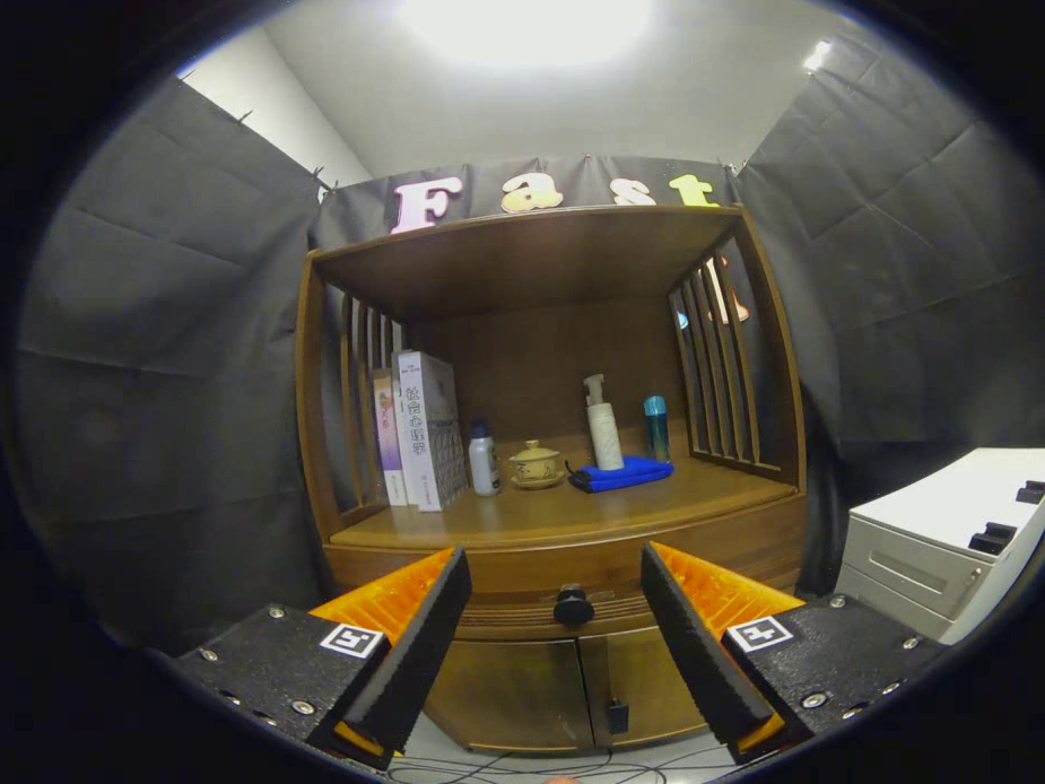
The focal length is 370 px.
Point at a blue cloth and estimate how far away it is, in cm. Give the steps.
Location: (642, 470)
Edges: (571, 482), (665, 463)
Span in the image = √((665 - 571)² + (482 - 463)²) = 96 px
True span ≈ 14.2 cm
Depth = focal length · true span / span in the image = 370 · 14.2 / 96 = 54.7 cm
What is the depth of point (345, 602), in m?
0.09
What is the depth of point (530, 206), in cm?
126.7
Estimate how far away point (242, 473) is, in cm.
63.7
